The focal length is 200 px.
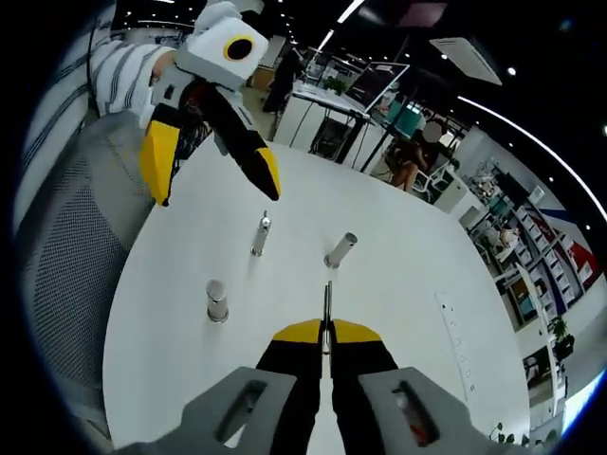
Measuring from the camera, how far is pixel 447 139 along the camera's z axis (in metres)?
4.43

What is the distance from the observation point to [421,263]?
442mm

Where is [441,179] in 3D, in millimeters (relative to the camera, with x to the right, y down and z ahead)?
(2137, -903, 2891)

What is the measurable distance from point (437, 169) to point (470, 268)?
194.0 cm

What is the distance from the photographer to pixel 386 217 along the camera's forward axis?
1.681ft

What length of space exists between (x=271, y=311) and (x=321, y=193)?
301 millimetres

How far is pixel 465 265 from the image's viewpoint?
0.57m

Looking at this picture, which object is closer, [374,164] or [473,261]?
[473,261]

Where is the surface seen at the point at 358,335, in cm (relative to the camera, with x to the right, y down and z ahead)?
(2.1, 5.1, 8.8)

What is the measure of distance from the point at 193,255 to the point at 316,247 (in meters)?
0.19

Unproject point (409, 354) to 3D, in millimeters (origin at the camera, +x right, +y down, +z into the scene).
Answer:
(149, 198, 255)

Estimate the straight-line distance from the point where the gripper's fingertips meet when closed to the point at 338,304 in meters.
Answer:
0.16

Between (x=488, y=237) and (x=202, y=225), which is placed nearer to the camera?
(x=202, y=225)

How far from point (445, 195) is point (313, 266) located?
11.352 ft

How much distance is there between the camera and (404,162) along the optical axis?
203.4cm

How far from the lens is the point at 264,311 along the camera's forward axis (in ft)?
0.74

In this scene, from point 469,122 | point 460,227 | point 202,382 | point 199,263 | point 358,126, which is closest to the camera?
point 202,382

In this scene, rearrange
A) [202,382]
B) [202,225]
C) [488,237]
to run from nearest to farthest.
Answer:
1. [202,382]
2. [202,225]
3. [488,237]

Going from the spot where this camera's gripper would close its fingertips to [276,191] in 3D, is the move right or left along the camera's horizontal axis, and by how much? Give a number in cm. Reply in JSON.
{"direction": "left", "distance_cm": 3.8}

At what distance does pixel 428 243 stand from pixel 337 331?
542 mm

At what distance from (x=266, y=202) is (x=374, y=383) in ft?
1.13

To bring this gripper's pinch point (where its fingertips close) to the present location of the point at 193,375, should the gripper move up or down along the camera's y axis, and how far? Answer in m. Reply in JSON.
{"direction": "down", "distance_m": 0.084}

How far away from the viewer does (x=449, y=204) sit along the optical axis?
2.80 metres

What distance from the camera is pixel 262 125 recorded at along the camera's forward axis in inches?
99.62

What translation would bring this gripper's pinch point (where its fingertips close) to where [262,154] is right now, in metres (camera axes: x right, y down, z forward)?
(-0.050, -0.127, 0.030)

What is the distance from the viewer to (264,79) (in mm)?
3663

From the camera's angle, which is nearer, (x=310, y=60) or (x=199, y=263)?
(x=199, y=263)
